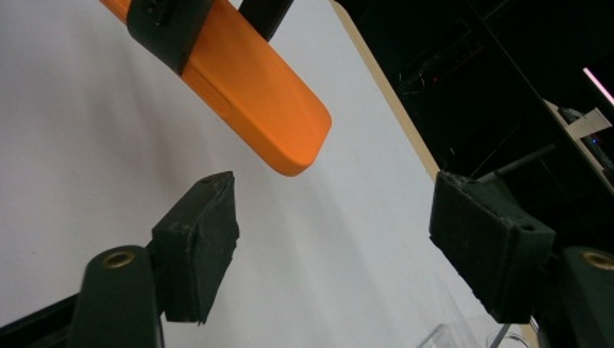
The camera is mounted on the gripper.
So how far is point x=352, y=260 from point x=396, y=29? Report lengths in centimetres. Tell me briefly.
152.4 centimeters
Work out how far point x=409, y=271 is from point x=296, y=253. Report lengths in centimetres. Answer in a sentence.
My estimate is 13.2 centimeters.
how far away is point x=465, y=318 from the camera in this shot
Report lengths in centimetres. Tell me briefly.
Roughly 32.2 centimeters from the viewpoint.
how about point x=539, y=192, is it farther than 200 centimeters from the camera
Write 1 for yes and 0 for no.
0
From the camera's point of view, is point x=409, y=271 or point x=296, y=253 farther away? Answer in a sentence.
Point x=409, y=271 lies farther out.
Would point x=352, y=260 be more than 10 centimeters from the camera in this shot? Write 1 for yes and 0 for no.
1
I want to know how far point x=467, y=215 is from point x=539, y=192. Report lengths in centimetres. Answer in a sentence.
The distance is about 178.7 centimeters.
